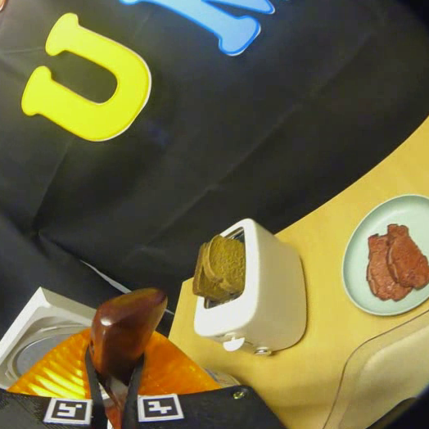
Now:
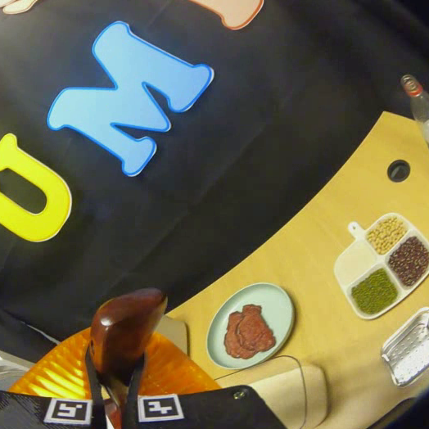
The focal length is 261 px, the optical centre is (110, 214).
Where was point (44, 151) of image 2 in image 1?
[114, 28]
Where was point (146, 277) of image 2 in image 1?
[238, 191]
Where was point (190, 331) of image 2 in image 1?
[305, 264]
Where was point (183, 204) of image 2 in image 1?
[294, 97]
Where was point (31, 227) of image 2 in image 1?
[94, 121]
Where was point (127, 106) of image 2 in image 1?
out of view
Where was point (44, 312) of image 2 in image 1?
[102, 240]
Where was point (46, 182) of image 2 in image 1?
[116, 60]
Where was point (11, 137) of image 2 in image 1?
[70, 17]
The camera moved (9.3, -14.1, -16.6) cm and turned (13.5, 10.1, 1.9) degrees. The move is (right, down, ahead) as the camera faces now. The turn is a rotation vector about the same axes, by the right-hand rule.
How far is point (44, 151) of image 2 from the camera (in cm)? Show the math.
Same point in image 1: (114, 28)
Lens distortion: too large to triangulate
Depth by eye ≈ 66.8 cm
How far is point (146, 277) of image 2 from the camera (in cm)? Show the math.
Same point in image 1: (238, 191)
Lens distortion: too large to triangulate
Depth by eye ≈ 76.6 cm
